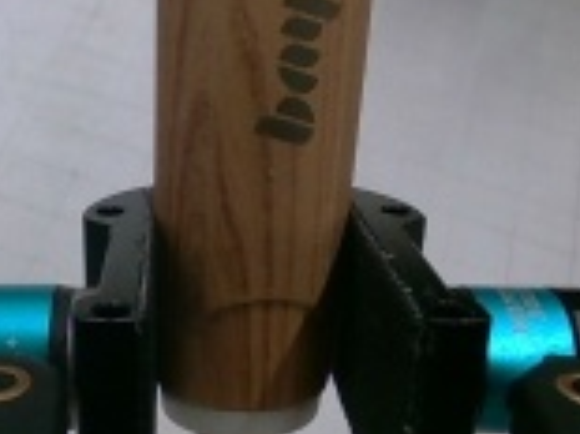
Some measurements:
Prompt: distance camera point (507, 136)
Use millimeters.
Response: 361 millimeters, roughly.

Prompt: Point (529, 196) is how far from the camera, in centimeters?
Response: I'd estimate 34.7 centimeters.

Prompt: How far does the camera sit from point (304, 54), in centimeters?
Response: Close to 8.0 centimeters.

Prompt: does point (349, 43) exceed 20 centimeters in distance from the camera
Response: No.

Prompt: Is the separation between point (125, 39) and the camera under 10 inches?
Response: No.

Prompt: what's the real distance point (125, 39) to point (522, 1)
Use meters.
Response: About 0.193 meters apart.

